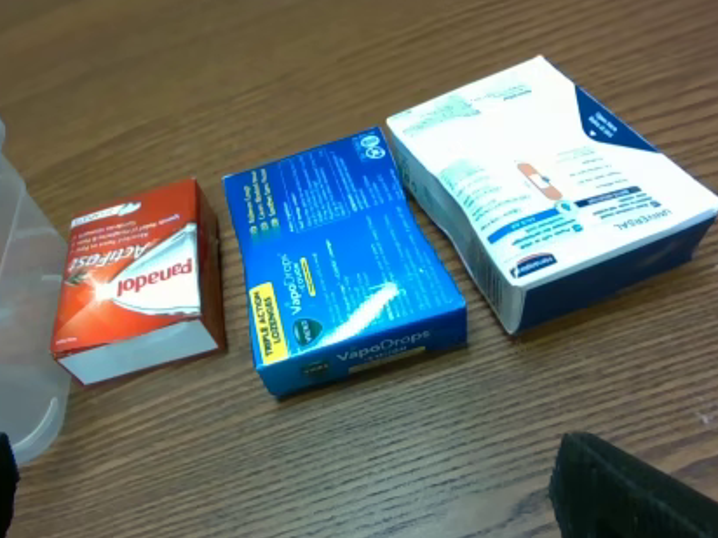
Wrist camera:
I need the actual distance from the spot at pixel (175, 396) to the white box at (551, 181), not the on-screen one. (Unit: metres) about 0.177 metres
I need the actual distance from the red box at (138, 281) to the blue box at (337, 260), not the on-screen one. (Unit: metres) about 0.092 metres
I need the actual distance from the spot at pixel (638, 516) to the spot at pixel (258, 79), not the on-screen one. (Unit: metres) about 0.349 metres
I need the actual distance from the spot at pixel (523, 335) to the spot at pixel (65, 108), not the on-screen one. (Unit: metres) about 0.359 metres
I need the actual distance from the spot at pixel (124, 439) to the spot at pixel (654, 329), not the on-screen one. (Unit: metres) about 0.214 metres
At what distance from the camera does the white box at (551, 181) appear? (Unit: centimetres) about 22.6 centimetres
